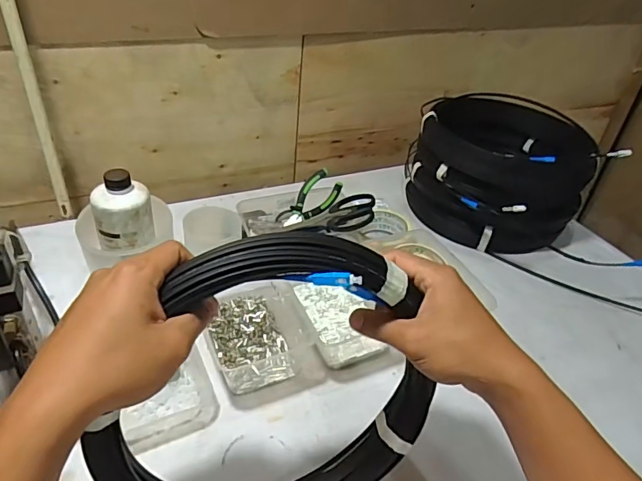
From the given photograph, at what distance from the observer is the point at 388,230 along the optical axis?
78.2 cm

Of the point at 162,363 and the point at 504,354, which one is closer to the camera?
the point at 162,363

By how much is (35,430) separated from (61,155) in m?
0.701

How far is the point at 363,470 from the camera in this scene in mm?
443

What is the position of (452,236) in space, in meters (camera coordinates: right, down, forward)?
(0.220, -0.006, 0.802)

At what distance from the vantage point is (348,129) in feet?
3.436

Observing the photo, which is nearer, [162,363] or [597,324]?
[162,363]

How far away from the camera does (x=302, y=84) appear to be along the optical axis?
0.932 metres

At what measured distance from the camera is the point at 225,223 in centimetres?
68.9

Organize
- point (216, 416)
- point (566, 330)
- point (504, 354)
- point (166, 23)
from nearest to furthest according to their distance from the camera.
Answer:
point (504, 354) → point (216, 416) → point (566, 330) → point (166, 23)

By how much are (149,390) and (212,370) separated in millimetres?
288

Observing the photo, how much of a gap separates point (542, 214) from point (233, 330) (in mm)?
583

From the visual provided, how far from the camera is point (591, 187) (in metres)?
1.460

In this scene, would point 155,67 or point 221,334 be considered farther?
point 155,67

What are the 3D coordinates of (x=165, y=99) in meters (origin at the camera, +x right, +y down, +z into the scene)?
(-0.277, -0.251, 0.825)

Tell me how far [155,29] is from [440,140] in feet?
1.611

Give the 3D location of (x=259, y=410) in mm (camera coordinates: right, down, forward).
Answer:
(-69, 192, 529)

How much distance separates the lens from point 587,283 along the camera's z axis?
2.382ft

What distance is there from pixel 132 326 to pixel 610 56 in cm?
138.5

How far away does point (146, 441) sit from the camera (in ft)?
1.593

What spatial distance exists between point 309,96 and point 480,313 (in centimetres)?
70.1

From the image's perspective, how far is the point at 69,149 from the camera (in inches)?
31.79

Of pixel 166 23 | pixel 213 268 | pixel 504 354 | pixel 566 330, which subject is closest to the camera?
pixel 213 268
